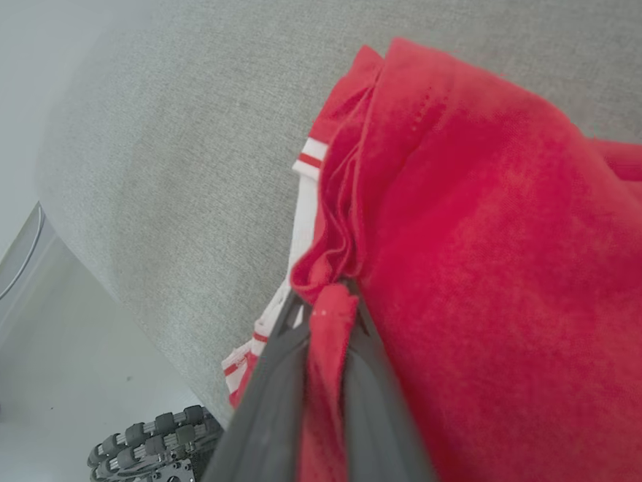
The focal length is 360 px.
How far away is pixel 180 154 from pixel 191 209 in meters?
0.050

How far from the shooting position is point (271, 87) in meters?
0.236

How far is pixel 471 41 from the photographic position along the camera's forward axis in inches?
6.77

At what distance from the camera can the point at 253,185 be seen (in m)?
0.217

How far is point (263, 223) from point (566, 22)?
0.169 meters

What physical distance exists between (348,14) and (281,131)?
0.265 ft

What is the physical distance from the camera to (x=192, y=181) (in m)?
0.248

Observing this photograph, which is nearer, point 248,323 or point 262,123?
point 248,323

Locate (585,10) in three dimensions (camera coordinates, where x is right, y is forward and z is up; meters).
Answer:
(0.112, 0.150, 0.098)

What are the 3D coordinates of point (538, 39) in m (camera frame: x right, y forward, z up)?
(0.094, 0.156, 0.087)

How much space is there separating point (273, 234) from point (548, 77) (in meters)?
0.145

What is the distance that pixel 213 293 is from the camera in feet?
0.673

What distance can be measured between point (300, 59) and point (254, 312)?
0.515ft

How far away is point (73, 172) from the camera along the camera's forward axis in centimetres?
27.8

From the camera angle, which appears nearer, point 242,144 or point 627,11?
point 627,11

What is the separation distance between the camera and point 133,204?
0.263 meters

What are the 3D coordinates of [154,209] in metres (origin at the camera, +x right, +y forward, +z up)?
(-0.115, 0.254, 0.022)

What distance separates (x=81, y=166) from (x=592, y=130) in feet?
1.032

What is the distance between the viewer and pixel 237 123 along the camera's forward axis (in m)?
0.243

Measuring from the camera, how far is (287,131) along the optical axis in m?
0.215
